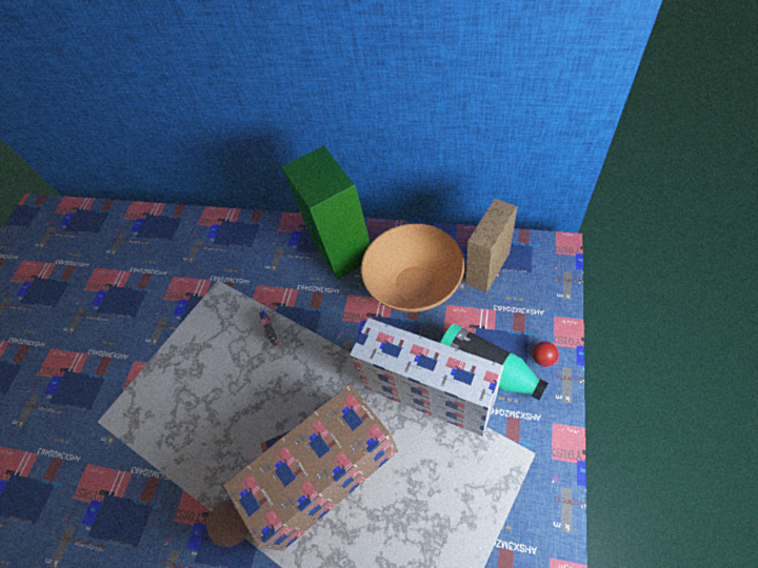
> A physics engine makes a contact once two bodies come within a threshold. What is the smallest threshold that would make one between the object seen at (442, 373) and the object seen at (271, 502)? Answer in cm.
2.6
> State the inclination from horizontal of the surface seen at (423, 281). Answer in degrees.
0
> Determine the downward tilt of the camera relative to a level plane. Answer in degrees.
59
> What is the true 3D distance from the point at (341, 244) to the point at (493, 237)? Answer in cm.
25.2
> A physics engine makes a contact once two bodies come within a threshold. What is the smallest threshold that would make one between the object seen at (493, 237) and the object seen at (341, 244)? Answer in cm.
17.7
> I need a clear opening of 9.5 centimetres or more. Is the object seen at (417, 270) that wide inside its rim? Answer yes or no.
yes
